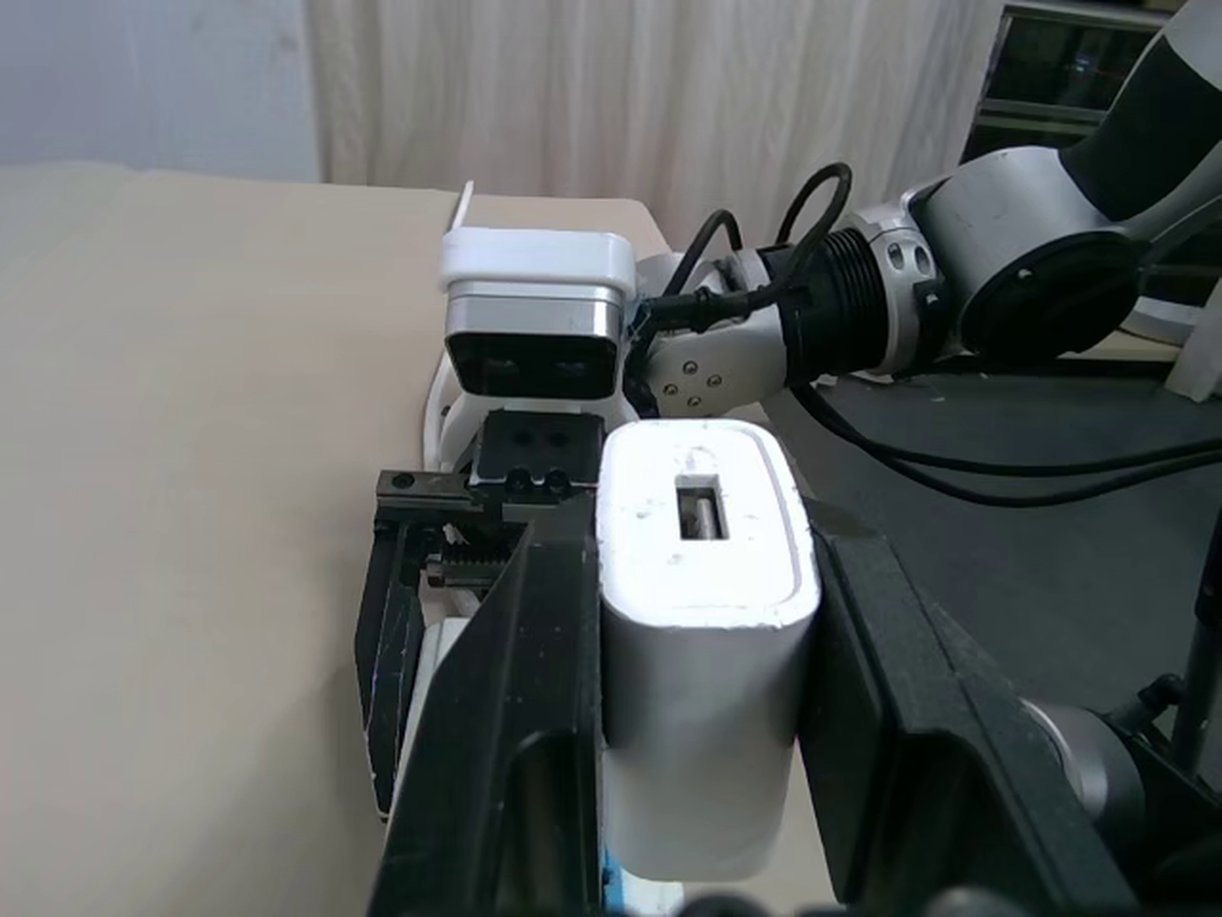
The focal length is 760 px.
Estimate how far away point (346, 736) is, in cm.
20.7
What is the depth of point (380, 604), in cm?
19.6
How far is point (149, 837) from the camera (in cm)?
18.0
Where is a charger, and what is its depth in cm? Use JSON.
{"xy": [701, 633], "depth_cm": 7.0}
